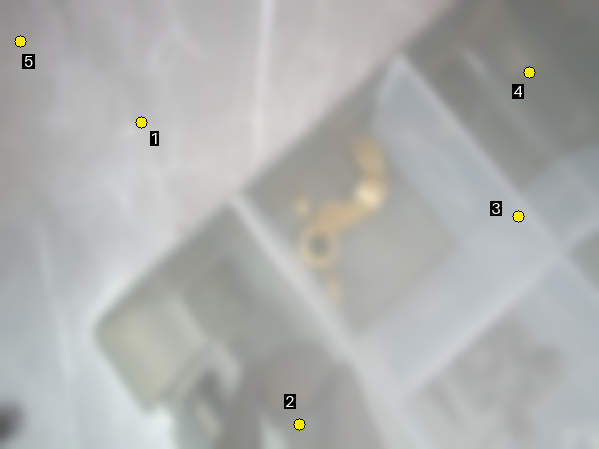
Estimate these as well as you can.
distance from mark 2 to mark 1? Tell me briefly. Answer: Close to 0.150 m.
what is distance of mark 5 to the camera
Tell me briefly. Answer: Maybe 0.155 m.
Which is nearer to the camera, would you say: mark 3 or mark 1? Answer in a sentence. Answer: Mark 3 is the nearer one.
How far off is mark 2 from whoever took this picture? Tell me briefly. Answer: 0.082 m or so.
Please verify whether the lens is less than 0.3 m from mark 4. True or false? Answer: true
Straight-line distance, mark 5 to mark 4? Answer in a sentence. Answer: It comes to 0.260 m.
